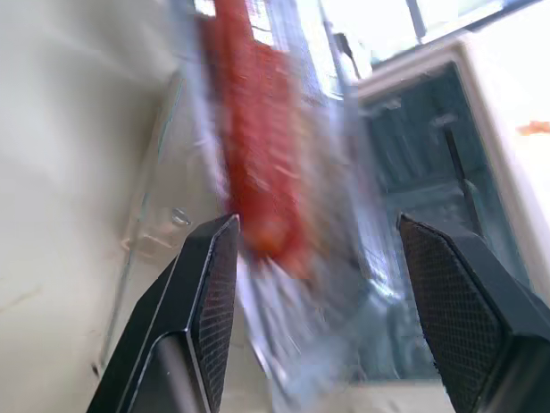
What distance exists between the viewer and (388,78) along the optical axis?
1.042 ft

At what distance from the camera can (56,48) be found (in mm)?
177

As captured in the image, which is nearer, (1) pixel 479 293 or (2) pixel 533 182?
(1) pixel 479 293

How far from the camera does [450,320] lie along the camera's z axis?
7.2 centimetres

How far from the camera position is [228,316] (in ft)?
0.268

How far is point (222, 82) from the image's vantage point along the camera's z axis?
4.98 inches

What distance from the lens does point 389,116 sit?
342 millimetres

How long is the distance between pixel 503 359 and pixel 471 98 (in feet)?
0.767

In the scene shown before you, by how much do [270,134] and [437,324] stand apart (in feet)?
0.273

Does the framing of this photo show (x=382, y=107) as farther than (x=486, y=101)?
Yes

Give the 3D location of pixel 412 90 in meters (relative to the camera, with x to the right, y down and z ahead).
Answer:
(0.124, -0.104, 0.317)

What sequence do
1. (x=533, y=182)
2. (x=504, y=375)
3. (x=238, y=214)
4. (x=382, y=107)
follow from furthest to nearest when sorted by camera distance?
(x=382, y=107) → (x=533, y=182) → (x=238, y=214) → (x=504, y=375)

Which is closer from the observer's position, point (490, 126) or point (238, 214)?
point (238, 214)

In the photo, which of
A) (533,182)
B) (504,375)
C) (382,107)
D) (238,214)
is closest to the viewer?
(504,375)

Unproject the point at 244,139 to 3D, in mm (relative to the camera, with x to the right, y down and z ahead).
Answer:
(-11, -23, 122)

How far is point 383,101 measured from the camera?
330 millimetres

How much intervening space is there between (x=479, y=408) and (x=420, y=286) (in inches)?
1.14

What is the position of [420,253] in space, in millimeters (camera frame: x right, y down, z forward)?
(36, 12, 88)

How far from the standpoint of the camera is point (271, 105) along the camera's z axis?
0.135 meters

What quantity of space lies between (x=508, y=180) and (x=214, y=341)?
0.211 metres

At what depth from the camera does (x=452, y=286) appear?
72 mm

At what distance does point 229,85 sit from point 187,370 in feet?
0.317
